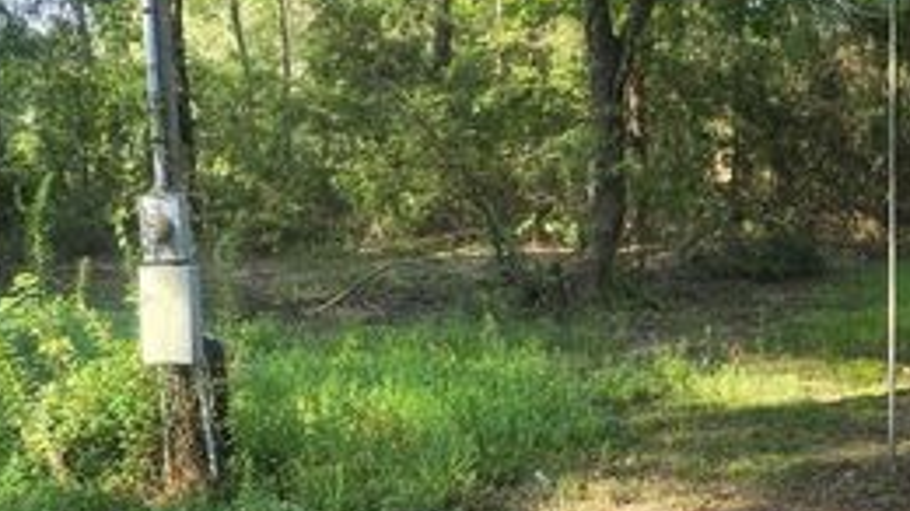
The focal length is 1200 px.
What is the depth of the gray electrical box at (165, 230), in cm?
617.6
